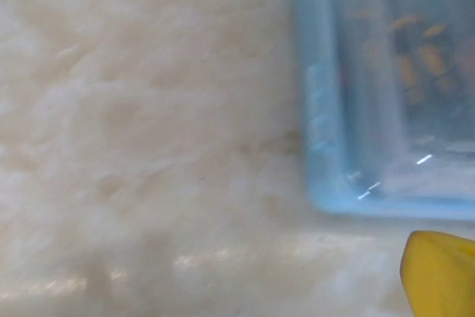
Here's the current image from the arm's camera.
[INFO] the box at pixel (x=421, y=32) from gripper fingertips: 208 millimetres
